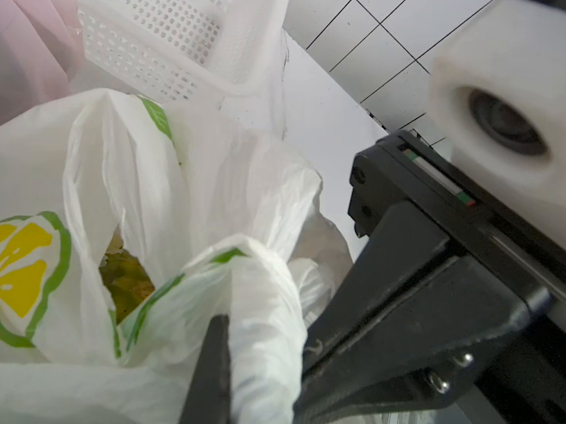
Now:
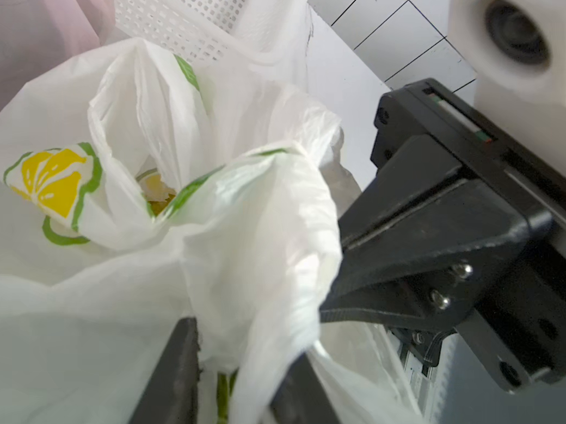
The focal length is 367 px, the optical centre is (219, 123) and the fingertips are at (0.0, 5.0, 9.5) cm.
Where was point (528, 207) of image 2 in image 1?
[524, 284]
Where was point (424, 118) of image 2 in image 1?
[403, 182]
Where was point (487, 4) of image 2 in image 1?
[471, 91]
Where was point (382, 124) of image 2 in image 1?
[358, 182]
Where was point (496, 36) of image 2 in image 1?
[481, 121]
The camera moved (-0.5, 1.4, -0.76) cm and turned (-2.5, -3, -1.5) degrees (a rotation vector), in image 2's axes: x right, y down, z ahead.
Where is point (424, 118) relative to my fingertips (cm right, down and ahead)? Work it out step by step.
Same point in image 1: (403, 182)
Lens distortion: small, but non-square pixels can throw off triangulation
Depth by eye ≈ 14.7 cm
Right of the camera = (x - centre x) * depth / focal length = (424 - 219) * 14.7 / 367 = 8.2 cm
Down from the camera = (y - centre y) * depth / focal length = (118 - 123) * 14.7 / 367 = -0.2 cm
From the fingertips = (right, down, depth) - fingertips = (8.2, -0.2, 14.7) - (0.0, 5.0, 9.5) = (8.2, -5.2, 5.2) cm
Between the fingers? no
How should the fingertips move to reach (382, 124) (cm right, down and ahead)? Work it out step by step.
Same point in image 1: (358, 182)
Lens distortion: small, but non-square pixels can throw off triangulation
Depth by eye ≈ 17.0 cm
Right of the camera = (x - centre x) * depth / focal length = (382 - 219) * 17.0 / 367 = 7.6 cm
Down from the camera = (y - centre y) * depth / focal length = (124 - 123) * 17.0 / 367 = 0.0 cm
From the fingertips = (right, down, depth) - fingertips = (7.6, 0.0, 17.0) - (0.0, 5.0, 9.5) = (7.6, -5.0, 7.5) cm
Between the fingers? no
